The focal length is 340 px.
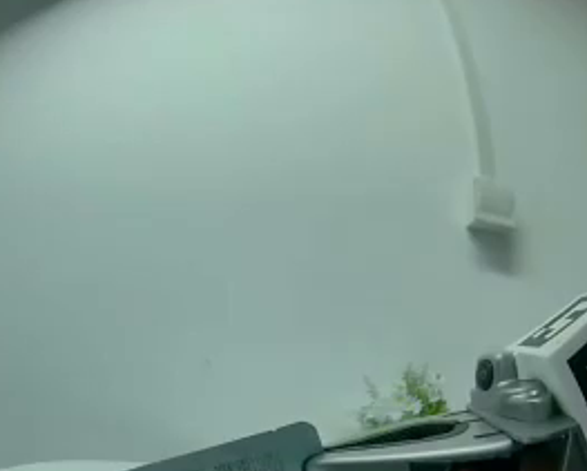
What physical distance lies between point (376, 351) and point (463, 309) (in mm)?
189

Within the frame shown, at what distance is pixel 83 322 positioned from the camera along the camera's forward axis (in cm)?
69.8

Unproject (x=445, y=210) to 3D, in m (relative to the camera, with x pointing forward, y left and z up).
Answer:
(0.733, -0.302, 0.058)

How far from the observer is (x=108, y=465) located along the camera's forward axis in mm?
465

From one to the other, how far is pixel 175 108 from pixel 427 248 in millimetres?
648

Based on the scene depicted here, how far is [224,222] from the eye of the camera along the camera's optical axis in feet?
2.45

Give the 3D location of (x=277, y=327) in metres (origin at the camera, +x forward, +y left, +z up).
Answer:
(0.678, 0.025, -0.179)

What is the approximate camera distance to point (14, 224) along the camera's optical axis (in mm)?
797

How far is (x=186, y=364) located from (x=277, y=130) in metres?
0.55

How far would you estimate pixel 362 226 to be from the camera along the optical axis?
73.0 cm

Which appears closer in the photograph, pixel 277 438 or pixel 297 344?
pixel 277 438

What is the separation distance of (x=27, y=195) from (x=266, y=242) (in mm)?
719

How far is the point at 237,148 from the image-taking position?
796 mm

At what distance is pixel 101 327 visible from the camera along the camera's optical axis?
0.69m

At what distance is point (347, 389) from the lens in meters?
0.64

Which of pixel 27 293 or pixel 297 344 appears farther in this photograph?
pixel 27 293

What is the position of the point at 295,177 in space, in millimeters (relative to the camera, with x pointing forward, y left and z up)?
(767, -6, 121)

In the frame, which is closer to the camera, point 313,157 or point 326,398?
point 326,398

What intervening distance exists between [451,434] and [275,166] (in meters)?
0.67

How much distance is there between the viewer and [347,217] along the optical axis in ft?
2.42

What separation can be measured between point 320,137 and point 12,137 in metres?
0.94
